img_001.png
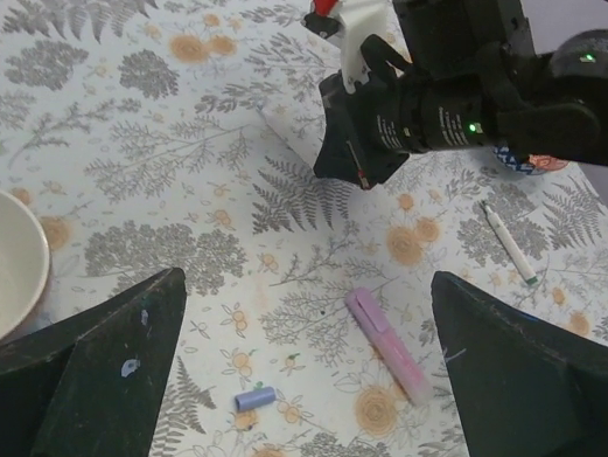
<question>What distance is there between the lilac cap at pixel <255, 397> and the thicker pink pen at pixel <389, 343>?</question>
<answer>The distance of the lilac cap at pixel <255, 397> from the thicker pink pen at pixel <389, 343> is about 13.2 centimetres.</answer>
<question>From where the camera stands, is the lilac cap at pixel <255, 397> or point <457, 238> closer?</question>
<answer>Comparing the lilac cap at pixel <255, 397> and point <457, 238>, the smaller distance from the camera belongs to the lilac cap at pixel <255, 397>.</answer>
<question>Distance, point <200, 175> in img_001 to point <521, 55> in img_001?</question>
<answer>A straight line from point <200, 175> in img_001 to point <521, 55> in img_001 would be 28.6 centimetres long.</answer>
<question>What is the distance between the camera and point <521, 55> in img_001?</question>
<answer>Point <521, 55> in img_001 appears at a camera distance of 28.5 centimetres.</answer>
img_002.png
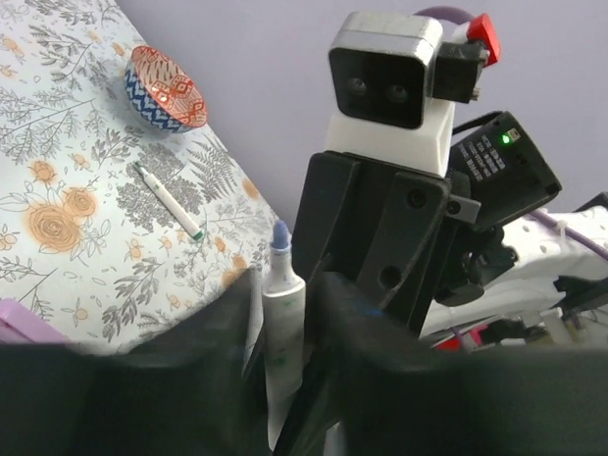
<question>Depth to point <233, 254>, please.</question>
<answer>Point <233, 254> sits 51.3 centimetres from the camera.</answer>
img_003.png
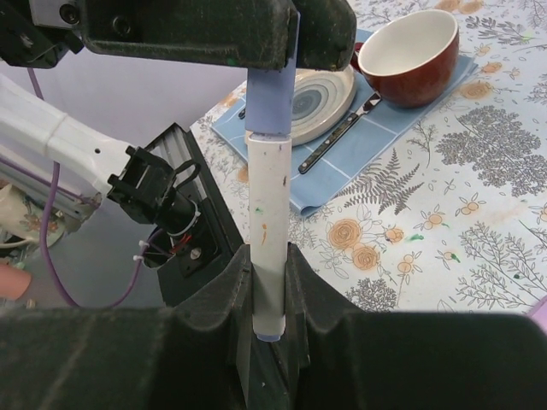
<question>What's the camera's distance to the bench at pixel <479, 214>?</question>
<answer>The range from the camera to the bench at pixel <479, 214> is 32.6 centimetres.</answer>
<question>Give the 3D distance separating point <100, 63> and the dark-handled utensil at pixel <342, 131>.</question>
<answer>The vector from point <100, 63> to the dark-handled utensil at pixel <342, 131> has a length of 48.1 centimetres.</answer>
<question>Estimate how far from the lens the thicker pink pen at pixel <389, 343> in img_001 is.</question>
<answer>Looking through the camera, the thicker pink pen at pixel <389, 343> in img_001 is about 41.6 centimetres away.</answer>
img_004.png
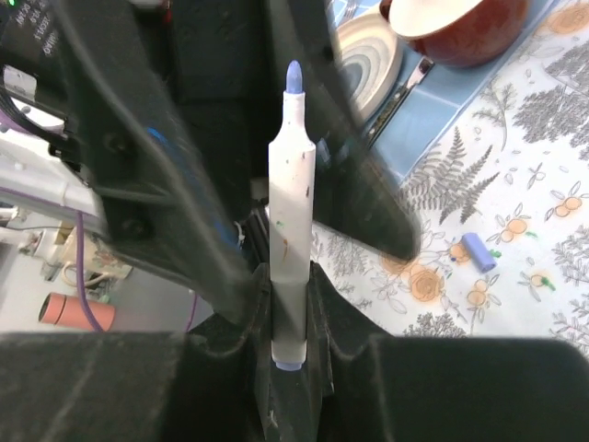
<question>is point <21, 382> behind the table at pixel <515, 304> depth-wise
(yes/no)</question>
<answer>no</answer>
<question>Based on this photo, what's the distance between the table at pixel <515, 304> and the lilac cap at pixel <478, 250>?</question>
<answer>The table at pixel <515, 304> and the lilac cap at pixel <478, 250> sit about 4.5 centimetres from each other.</answer>
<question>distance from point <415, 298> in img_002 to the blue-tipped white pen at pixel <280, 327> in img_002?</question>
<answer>The 3D distance between point <415, 298> in img_002 and the blue-tipped white pen at pixel <280, 327> in img_002 comes to 7.9 centimetres.</answer>
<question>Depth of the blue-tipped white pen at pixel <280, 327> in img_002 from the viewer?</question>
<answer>From the lens, the blue-tipped white pen at pixel <280, 327> in img_002 is about 11.2 centimetres away.</answer>
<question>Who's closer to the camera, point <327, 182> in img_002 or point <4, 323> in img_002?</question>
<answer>Depth-wise, of point <327, 182> in img_002 and point <4, 323> in img_002, the nearer is point <327, 182> in img_002.</answer>
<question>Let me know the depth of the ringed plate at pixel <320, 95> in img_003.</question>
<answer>The ringed plate at pixel <320, 95> in img_003 appears at a camera distance of 53.4 centimetres.</answer>
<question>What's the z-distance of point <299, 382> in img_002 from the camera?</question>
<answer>Relative to the camera, point <299, 382> in img_002 sits at a depth of 13.0 centimetres.</answer>
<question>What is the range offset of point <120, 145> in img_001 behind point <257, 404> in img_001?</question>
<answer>Along the optical axis, point <120, 145> in img_001 lies beyond point <257, 404> in img_001 by 5.9 centimetres.</answer>
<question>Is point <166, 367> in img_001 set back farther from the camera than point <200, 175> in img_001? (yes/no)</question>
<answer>no</answer>
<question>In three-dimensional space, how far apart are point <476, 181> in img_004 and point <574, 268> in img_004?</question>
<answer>Point <476, 181> in img_004 and point <574, 268> in img_004 are 10.0 centimetres apart.</answer>
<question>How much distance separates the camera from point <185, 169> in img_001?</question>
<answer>Seen from the camera, point <185, 169> in img_001 lies at a depth of 43.3 centimetres.</answer>
